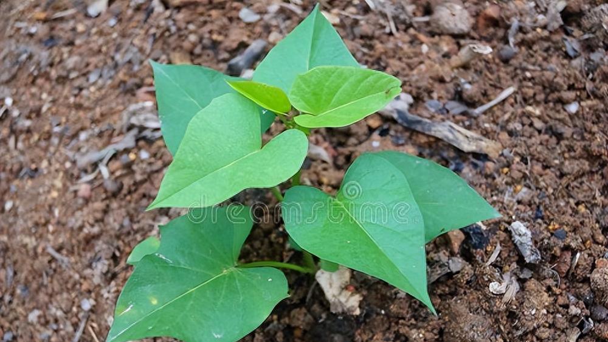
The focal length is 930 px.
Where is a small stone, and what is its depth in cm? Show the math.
Position in the image: (525, 242)
Opposite edges: (513, 222), (535, 263)
Size in pixels = √((535 - 513)² + (263 - 222)²) = 47 px
Physical size ≈ 2.6 cm
Depth = focal length · physical size / size in pixels = 930 · 2.6 / 47 = 51.4 cm
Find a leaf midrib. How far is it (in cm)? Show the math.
Position in the image: (174, 300)
Opposite edges: (109, 340), (234, 266)
Size in pixels = √((234 - 109)² + (340 - 266)²) = 145 px
Physical size ≈ 7.7 cm
Depth = focal length · physical size / size in pixels = 930 · 7.7 / 145 = 49.4 cm
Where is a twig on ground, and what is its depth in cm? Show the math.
Position in the image: (441, 128)
Opposite edges: (386, 106), (499, 154)
Size in pixels = √((499 - 386)² + (154 - 106)²) = 123 px
Physical size ≈ 7.5 cm
Depth = focal length · physical size / size in pixels = 930 · 7.5 / 123 = 56.7 cm
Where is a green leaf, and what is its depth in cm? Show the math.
Position in the image: (228, 156)
Opposite edges: (148, 208), (301, 131)
Size in pixels = √((301 - 148)² + (208 - 131)²) = 171 px
Physical size ≈ 7.9 cm
Depth = focal length · physical size / size in pixels = 930 · 7.9 / 171 = 43.0 cm
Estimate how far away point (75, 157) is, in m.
0.60
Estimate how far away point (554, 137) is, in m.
0.57
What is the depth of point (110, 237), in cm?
57.3
